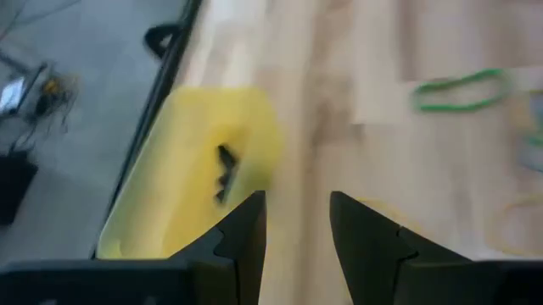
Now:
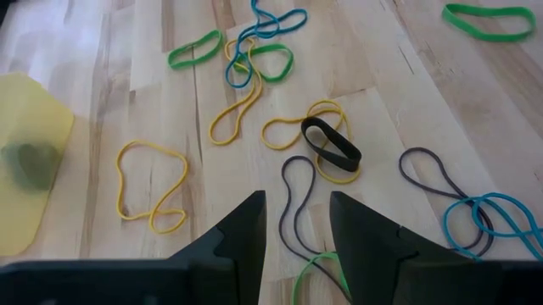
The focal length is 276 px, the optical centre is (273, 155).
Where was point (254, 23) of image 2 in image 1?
out of view
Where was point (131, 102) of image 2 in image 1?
[357, 141]
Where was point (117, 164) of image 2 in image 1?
hidden
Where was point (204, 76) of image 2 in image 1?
[473, 135]
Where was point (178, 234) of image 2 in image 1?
out of view
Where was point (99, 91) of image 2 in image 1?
[311, 113]
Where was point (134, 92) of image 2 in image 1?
[361, 128]
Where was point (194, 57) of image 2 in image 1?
[456, 101]
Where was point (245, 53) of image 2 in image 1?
out of view
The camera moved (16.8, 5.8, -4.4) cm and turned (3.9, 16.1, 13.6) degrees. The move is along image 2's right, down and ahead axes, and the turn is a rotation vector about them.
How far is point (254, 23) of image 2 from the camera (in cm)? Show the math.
In image 1: out of view, so can't triangulate
Estimated depth ≈ 32.3 cm
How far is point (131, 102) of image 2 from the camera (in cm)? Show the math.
In image 1: (357, 141)
Lens distortion: small
With the camera's turn undone = (357, 141) rotated by (-3.9, -16.1, -13.6) degrees = (274, 150)
Shift in x = 274 - 131 = 143 px
Pixels from centre = 274 - 273 = 1 px
Depth = (focal length · move right - pixels from centre · move ahead) / shift = (276 · 16.8 - 1 · (-4.4)) / 143 = (4636.8 - (-4.4)) / 143 = 4641.2 / 143 = 32.5 cm
